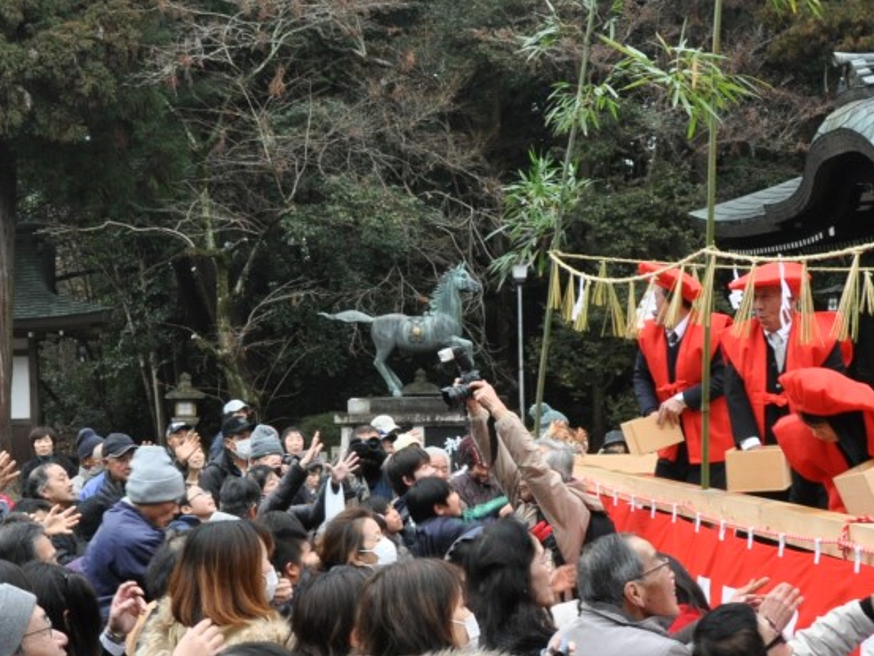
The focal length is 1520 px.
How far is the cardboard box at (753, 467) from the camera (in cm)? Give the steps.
Edges: (725, 471), (790, 471)
Physical size: about 26.0 cm
Apparent size = 790 - 725 = 65 px
Depth = focal length * physical size / apparent size = 1520 * 26.0 / 65 = 608.0 cm
